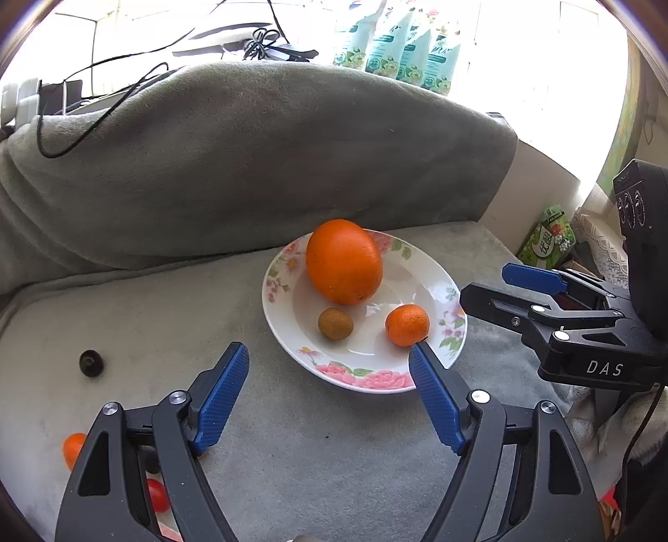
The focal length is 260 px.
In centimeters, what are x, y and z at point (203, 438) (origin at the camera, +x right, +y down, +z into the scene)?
(-3.8, 4.9, 6.0)

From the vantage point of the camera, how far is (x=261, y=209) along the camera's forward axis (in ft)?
0.793

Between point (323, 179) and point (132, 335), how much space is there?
24.0 centimetres

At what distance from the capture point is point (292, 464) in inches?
5.30

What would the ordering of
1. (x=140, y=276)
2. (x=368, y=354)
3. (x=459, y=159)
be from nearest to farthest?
1. (x=368, y=354)
2. (x=140, y=276)
3. (x=459, y=159)

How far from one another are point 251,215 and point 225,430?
0.194 meters

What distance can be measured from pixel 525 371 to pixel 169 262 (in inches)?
15.54

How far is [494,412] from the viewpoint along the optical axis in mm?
57

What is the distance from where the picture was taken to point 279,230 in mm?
273

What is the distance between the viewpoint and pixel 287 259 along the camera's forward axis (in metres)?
0.233

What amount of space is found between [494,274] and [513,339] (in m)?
0.113

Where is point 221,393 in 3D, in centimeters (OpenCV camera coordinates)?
(-4.0, 4.3, 8.1)

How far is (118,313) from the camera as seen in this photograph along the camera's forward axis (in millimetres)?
186

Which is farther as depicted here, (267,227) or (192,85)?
(267,227)

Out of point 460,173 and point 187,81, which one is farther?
point 460,173

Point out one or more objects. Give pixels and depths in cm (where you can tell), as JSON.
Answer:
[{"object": "draped backrest", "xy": [251, 167], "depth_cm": 19.9}, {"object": "floral plate", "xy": [359, 382], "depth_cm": 15.8}, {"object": "small mandarin", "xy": [407, 325], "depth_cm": 18.9}, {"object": "partly hidden mandarin", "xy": [74, 448]}, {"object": "grey-covered cushion", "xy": [292, 438], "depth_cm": 14.9}, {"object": "brown longan", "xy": [335, 323], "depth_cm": 19.0}]

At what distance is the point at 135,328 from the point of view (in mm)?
181

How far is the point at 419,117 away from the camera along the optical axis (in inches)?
9.06
